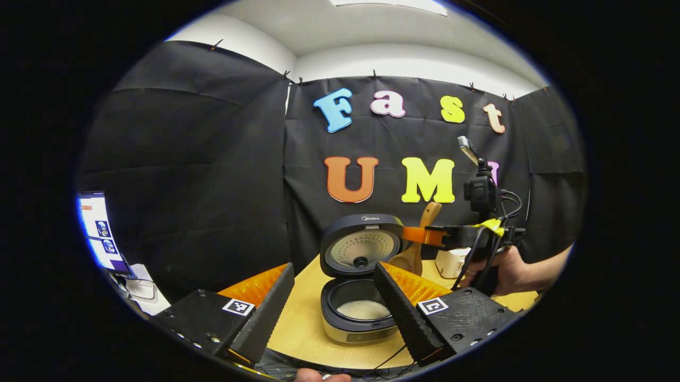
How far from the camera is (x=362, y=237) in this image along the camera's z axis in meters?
0.39

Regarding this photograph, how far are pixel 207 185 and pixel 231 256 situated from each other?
42.8cm

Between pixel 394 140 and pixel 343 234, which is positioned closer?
pixel 343 234

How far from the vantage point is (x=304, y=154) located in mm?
1040

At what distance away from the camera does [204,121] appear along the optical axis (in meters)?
0.53

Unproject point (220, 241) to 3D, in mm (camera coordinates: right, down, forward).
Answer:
(-583, 271, 653)

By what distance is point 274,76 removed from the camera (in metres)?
0.84

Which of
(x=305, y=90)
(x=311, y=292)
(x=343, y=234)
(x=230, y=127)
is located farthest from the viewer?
(x=305, y=90)

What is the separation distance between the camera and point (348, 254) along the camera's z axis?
42.7 centimetres

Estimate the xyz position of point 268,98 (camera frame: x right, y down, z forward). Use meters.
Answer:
(-0.447, -0.680, 0.847)

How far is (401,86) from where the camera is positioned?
0.89 m

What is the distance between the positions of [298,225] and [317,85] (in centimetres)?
114.2

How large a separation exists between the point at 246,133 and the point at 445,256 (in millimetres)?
1228

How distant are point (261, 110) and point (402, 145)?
2.924 ft

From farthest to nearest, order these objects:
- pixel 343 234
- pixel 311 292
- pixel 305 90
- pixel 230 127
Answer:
1. pixel 305 90
2. pixel 230 127
3. pixel 311 292
4. pixel 343 234

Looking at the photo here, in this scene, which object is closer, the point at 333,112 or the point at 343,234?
the point at 343,234

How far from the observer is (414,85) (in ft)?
2.82

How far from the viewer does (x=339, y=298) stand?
1.303 ft

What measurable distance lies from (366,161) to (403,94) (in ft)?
1.98

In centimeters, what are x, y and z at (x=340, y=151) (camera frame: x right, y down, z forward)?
(0.6, -29.1, 101.3)

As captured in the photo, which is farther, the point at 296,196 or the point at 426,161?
the point at 296,196

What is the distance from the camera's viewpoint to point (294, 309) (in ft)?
1.39

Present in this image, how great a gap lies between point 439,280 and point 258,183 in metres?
1.08
